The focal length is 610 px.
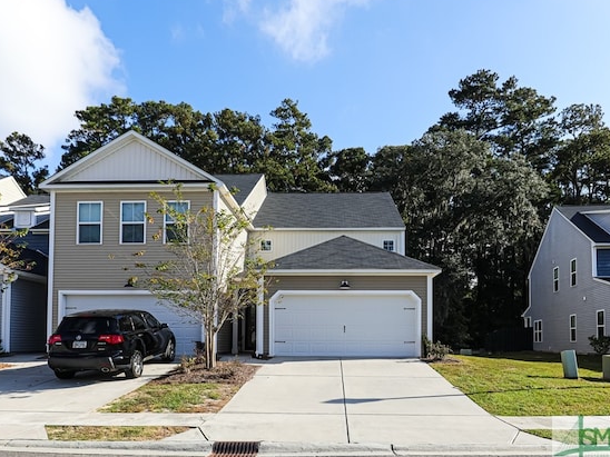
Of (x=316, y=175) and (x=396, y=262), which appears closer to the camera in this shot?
(x=396, y=262)

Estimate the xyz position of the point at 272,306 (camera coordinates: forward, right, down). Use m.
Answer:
(19.45, -1.04, 2.48)

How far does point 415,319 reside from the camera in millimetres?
19206

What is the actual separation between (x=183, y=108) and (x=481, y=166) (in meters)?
22.6

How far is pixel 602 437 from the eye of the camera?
8.86 m

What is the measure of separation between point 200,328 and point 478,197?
2147cm

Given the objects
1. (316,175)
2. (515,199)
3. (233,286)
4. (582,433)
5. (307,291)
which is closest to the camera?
(582,433)

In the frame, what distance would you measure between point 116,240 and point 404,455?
14.2 meters

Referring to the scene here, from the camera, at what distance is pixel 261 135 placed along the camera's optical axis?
148ft

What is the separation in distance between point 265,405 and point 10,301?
12.7 m

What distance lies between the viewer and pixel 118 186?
1981 cm

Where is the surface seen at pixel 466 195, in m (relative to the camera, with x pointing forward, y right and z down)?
(36.06, 9.61, -1.98)

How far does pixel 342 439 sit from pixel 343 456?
2.00ft

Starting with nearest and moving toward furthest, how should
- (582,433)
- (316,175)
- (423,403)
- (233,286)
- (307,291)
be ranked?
(582,433) → (423,403) → (233,286) → (307,291) → (316,175)

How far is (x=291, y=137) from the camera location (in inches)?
1845

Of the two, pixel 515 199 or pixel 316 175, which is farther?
pixel 316 175

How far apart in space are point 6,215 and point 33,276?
8.51m

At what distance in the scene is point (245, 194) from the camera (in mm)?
25312

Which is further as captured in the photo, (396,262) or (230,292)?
(396,262)

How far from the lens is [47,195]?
1383 inches

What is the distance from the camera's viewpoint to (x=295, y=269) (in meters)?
19.2

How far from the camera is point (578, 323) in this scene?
26.6m

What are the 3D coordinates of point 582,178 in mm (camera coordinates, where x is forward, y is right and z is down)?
(45351, 20755, -3744)
